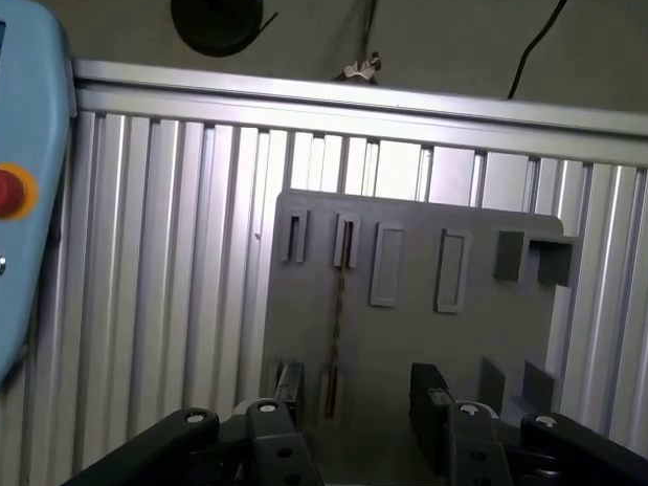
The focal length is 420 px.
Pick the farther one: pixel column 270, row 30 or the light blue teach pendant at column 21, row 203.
Pixel column 270, row 30.
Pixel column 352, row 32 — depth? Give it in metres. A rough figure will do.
Its depth is about 1.07 metres.
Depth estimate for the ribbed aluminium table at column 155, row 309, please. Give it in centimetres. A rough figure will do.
Looks like 30 centimetres.
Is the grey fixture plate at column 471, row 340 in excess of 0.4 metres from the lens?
Nope
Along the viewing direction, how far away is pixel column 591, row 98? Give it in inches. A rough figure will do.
43 inches from the camera.
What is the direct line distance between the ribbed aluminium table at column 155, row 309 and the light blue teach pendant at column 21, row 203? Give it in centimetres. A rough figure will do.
Straight line: 11 centimetres.
